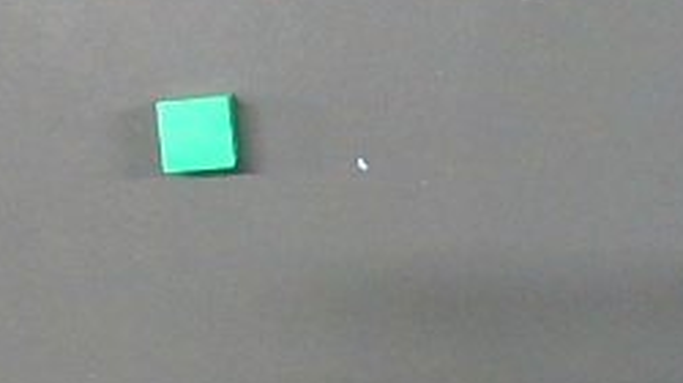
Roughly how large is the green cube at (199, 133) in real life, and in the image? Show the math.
Physical size ≈ 3.9 cm
Edges: (160, 136), (237, 131)
Apparent size = √((237 − 160)² + (136 − 131)²) = 77 px
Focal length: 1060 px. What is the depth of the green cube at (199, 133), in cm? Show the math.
Depth = focal length × physical size ÷ apparent size = 1060 × 3.9 ÷ 77 = 53.7 cm
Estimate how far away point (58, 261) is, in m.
0.57
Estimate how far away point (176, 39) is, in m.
0.54
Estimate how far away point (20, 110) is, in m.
0.55
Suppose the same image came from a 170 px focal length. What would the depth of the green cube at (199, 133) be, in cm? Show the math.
Depth = focal length × physical size ÷ apparent size = 170 × 3.9 ÷ 77 = 8.6 cm
